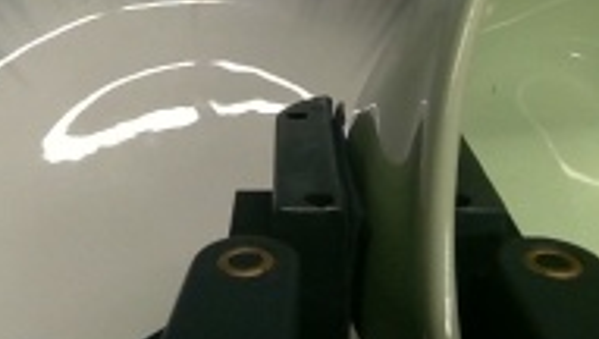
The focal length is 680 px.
### Estimate the true distance between point (509, 36) and point (45, 183). Don't use digits.
five inches

### depth from camera for point (67, 4)
Don't use digits.
seven inches

### Please report the distance between the lens and point (26, 202). Don't use digits.
six inches

### Looking at this photo, is point (327, 265) farther from the camera than point (45, 183)?
no

